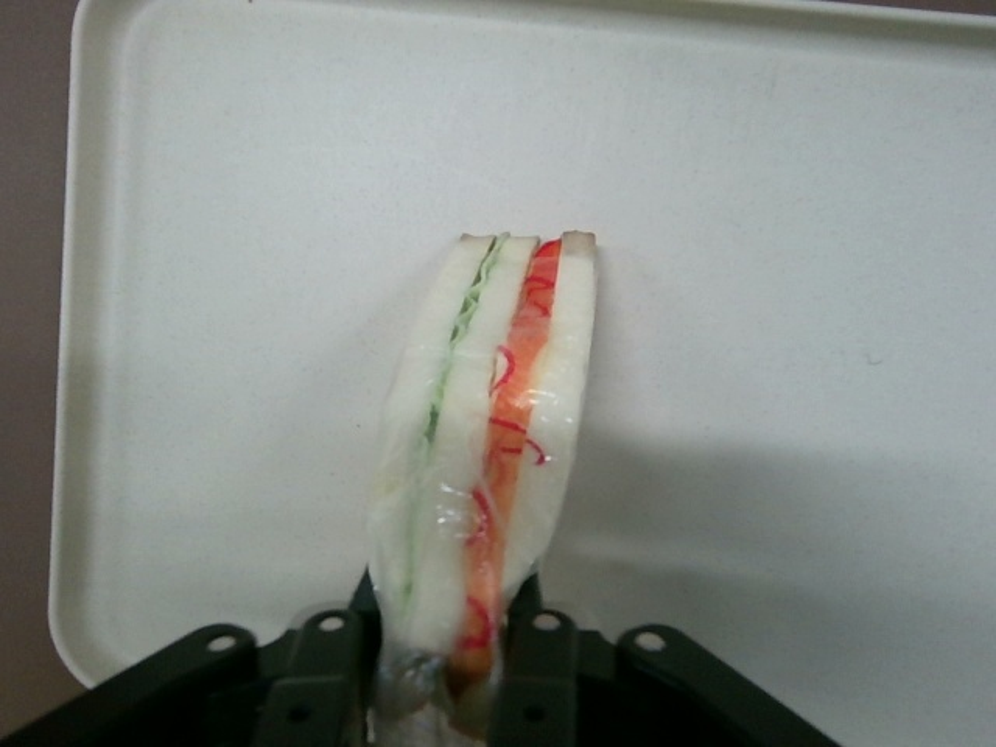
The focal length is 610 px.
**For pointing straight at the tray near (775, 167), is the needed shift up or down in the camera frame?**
up

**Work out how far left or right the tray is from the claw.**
right 0.104 m

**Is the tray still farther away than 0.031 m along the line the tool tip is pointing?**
yes

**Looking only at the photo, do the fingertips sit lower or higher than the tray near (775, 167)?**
lower

